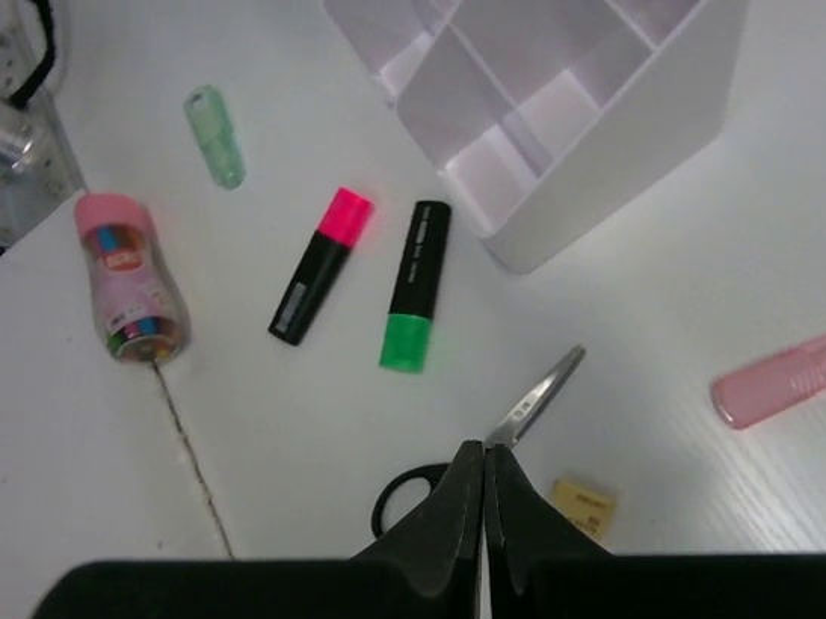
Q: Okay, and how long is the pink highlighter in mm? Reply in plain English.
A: The estimate for the length of the pink highlighter is 104 mm.
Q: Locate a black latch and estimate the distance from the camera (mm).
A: The camera can't see the black latch from here.
